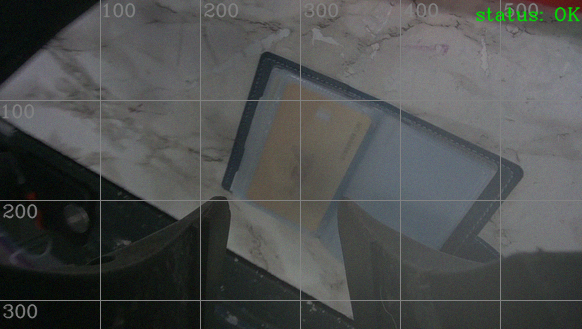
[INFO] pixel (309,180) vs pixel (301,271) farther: pixel (301,271)
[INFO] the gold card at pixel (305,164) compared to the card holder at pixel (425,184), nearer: card holder
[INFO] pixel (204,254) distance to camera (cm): 10.7
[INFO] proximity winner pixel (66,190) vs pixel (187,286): pixel (187,286)
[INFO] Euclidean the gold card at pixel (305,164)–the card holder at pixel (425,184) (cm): 7.1
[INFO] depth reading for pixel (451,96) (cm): 16.4
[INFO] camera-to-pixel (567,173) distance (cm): 15.7
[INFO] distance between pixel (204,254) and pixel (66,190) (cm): 25.3
